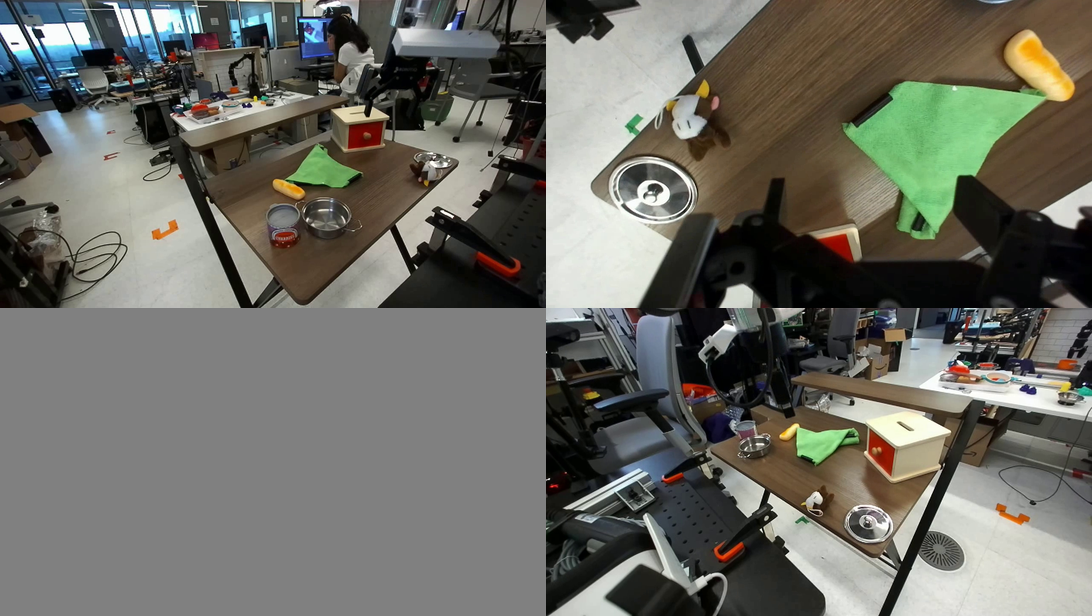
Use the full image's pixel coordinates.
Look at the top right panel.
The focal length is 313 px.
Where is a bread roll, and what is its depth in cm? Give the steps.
Pixel: (1039, 64)
Edges: (1011, 36), (1063, 101)
Apparent size = √((1063 − 1011)² + (101 − 36)²) = 83 px
Physical size ≈ 8.8 cm
Depth = focal length × physical size ÷ apparent size = 313 × 8.8 ÷ 83 = 33.2 cm
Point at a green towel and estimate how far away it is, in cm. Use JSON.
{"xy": [930, 132], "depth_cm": 35.3}
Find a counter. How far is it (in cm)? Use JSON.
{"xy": [801, 85], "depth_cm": 32.5}
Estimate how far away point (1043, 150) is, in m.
0.392
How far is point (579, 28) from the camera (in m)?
0.269
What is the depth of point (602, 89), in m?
0.987
